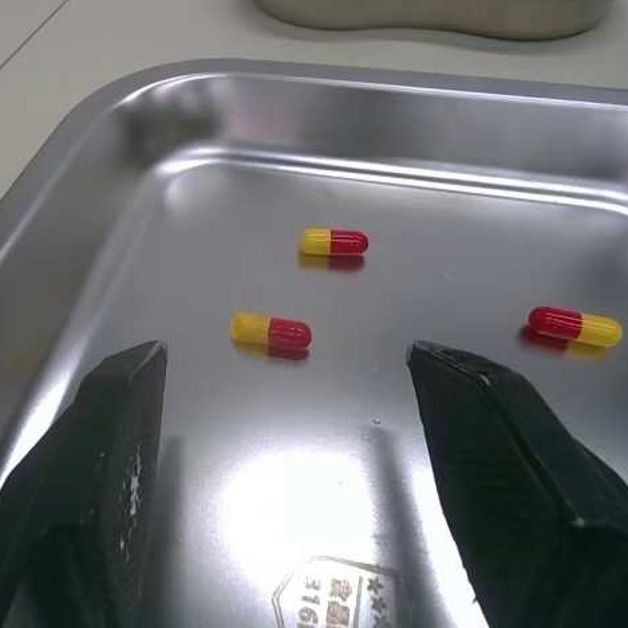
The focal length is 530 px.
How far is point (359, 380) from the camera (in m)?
0.127
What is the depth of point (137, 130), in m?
0.166
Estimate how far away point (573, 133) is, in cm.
15.7
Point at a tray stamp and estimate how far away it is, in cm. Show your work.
Position in the image: (328, 588)
Edge pixels: (275, 591), (395, 591)
Apparent size = 395 - 275 = 120 px
Real size ~ 2.3 cm
Depth = focal length * real size / apparent size = 530 * 2.3 / 120 = 10.2 cm
